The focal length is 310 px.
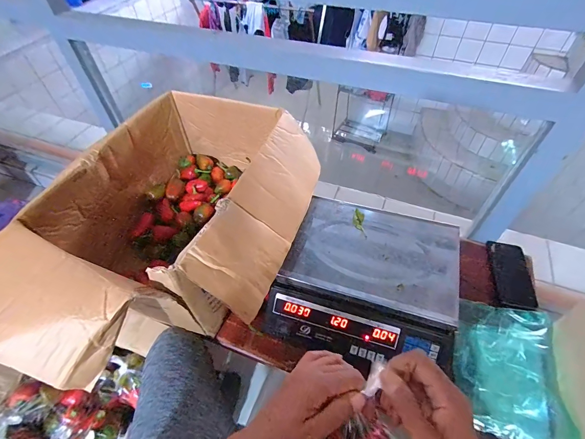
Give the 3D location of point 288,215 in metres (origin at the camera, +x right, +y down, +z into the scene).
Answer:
(-0.007, -0.007, 0.597)

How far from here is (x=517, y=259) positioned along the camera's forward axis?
0.714 meters

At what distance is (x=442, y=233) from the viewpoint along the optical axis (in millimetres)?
631

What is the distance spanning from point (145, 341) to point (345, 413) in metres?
0.595

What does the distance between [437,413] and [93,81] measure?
3.692ft

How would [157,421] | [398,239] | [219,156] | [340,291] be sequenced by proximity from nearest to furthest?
[157,421] → [340,291] → [398,239] → [219,156]

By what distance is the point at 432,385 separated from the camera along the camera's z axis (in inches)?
10.48

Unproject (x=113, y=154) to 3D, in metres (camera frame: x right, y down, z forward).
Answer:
(-0.395, -0.144, 0.677)

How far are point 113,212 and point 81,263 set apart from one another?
291 millimetres

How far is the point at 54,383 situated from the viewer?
1.300 ft

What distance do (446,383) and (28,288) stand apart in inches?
20.75

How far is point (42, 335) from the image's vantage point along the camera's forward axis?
1.286 feet

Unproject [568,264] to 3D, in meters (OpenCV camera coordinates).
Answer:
(0.969, 0.159, 1.075)

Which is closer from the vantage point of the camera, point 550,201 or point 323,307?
point 323,307

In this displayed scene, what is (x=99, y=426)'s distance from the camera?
2.103 ft

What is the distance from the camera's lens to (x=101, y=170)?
64.8cm

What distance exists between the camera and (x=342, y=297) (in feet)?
1.896

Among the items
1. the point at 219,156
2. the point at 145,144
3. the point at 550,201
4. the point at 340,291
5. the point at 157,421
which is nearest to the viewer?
the point at 157,421

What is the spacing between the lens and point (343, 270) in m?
0.589

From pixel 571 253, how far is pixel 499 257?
0.592 m

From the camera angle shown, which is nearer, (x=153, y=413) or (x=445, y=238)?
(x=153, y=413)

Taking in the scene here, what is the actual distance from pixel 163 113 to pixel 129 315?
0.502 meters

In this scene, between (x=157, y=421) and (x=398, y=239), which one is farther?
(x=398, y=239)
